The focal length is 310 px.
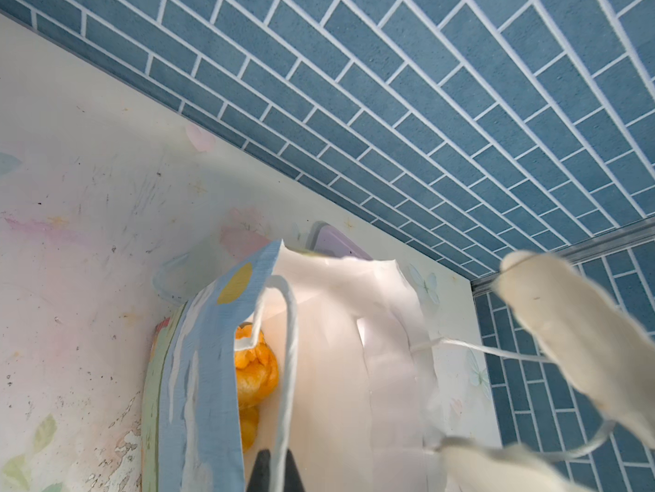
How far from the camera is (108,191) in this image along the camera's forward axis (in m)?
0.385

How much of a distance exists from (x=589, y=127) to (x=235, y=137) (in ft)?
1.873

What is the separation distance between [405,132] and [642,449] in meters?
0.705

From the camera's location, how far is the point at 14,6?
39.1 cm

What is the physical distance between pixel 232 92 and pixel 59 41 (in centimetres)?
25.2

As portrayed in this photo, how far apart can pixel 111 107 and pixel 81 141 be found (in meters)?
0.079

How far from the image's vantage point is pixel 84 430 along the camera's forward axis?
26.7 centimetres

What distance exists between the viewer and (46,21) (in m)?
0.407

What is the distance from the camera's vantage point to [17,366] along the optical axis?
253mm

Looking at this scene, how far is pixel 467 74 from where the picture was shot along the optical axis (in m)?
0.511

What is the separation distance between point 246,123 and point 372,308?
0.427 meters

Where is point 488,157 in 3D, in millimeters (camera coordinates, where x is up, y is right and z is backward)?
(140, 276, -635)

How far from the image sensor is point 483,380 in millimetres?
814

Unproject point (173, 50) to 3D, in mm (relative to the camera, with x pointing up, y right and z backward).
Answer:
(261, -225, -449)

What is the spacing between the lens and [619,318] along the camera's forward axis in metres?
0.131

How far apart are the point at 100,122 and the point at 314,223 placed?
377 mm

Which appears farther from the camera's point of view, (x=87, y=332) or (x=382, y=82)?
(x=382, y=82)

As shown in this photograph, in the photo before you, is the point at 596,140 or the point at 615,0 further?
the point at 596,140

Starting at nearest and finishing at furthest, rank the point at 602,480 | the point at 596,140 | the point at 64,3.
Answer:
the point at 64,3
the point at 596,140
the point at 602,480

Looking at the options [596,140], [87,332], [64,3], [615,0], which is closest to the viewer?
[87,332]

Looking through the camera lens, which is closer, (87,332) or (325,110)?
(87,332)

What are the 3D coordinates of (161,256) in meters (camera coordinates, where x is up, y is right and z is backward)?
(-0.014, -0.229, -0.395)

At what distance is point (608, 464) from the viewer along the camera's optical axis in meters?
0.681
